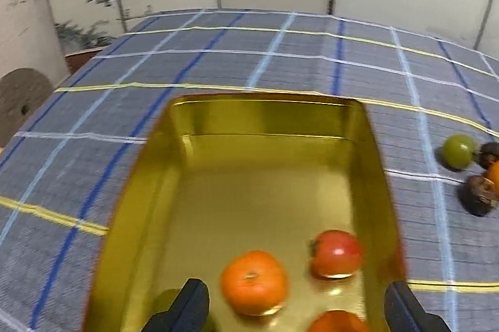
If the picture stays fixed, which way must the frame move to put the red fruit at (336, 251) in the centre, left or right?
Right
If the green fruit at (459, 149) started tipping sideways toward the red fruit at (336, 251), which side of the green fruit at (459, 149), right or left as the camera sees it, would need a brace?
Left
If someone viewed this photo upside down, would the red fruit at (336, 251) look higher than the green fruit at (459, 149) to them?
Yes
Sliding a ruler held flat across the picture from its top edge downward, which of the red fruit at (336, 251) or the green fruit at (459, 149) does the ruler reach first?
The green fruit
